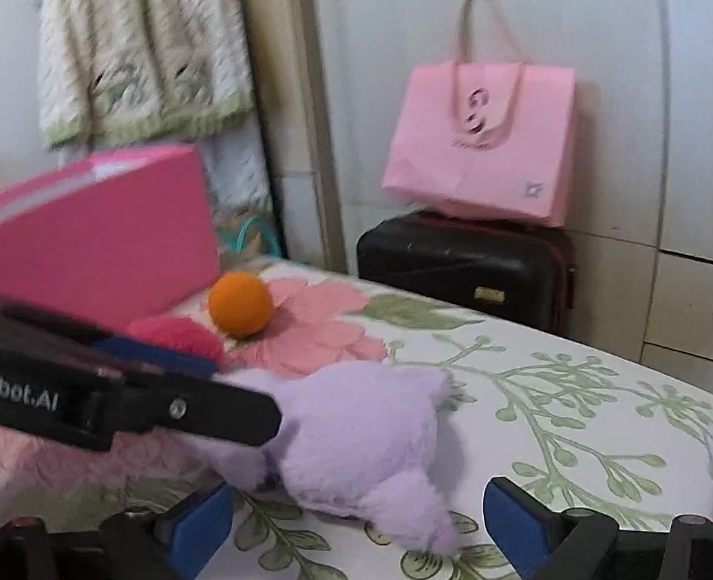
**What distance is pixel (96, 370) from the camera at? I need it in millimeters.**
112

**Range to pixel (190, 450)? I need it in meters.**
0.219

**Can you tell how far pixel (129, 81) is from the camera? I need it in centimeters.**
104.9

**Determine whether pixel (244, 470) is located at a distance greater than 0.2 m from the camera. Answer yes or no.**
no

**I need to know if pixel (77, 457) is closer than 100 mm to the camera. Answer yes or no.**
no

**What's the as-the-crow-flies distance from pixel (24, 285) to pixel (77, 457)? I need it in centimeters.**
12.2

